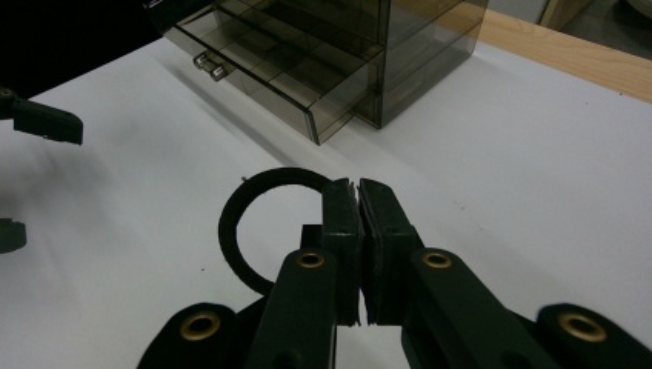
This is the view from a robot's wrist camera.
Operator: For this image, determine the depth of the spot at pixel (269, 165). Tell me briefly.
Robot: 25.9 centimeters, roughly.
Operator: Estimate the camera's range to the spot at pixel (205, 160). Tell me briefly.
Robot: 26.8 centimeters, roughly.
Operator: Give an estimate of the distance between the spot at pixel (205, 160) and the drawer box @ (331, 63). Tell me briefly.
Robot: ~12.6 centimeters
Operator: Which is further into the scene, the spot at pixel (594, 216) or the drawer box @ (331, 63)? Tell me briefly.
Robot: The drawer box @ (331, 63), I'd say.
Operator: Where along the depth axis is the spot at pixel (455, 39), counting from the camera? Answer in a sentence.
Robot: I'd estimate 26.9 centimeters.
Operator: Depth to the spot at pixel (412, 220), please. Tell me briefly.
Robot: Roughly 21.8 centimeters.
Operator: For this image, determine the depth of the spot at pixel (386, 294). Tell me briefly.
Robot: Maybe 7.8 centimeters.
Operator: From this vantage point, how far off is the spot at pixel (651, 106)? Answer in a sentence.
Robot: It's roughly 25.9 centimeters from the lens.
